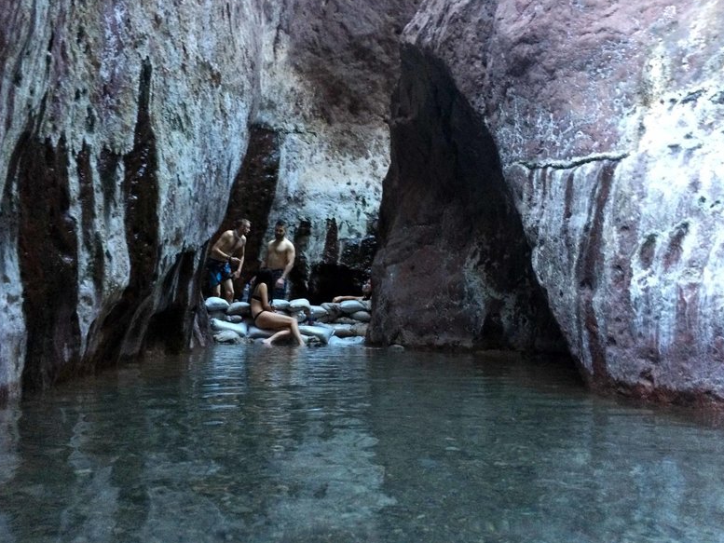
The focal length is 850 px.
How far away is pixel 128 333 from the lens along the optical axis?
6.09 meters

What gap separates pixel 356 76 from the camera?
15.6 metres

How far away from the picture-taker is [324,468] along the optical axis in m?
2.51

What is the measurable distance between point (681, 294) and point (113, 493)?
2935mm

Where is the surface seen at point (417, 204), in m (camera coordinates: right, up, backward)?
(0.60, 0.72, -9.09)

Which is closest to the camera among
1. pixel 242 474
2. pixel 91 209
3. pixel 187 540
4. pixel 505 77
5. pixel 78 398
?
pixel 187 540

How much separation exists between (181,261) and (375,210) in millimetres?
8418

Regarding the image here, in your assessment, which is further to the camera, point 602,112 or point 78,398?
point 602,112

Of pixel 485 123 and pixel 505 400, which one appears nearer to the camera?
pixel 505 400

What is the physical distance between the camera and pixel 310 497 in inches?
86.2

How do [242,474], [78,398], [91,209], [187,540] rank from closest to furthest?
[187,540], [242,474], [78,398], [91,209]

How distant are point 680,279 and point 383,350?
4.29 m

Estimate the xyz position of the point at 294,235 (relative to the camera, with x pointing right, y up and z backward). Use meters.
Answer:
(-1.13, 0.61, -14.24)

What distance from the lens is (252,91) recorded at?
8.25m

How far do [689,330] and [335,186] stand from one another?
36.7 ft

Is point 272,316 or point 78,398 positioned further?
point 272,316

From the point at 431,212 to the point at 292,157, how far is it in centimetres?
616

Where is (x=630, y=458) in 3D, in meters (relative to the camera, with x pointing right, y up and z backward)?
(0.87, -0.60, -2.74)

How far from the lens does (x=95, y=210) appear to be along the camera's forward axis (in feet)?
15.9

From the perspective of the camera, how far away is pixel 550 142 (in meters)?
5.46

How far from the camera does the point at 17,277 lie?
158 inches

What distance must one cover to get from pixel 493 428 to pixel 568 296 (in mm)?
1873

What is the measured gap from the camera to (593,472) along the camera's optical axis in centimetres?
253
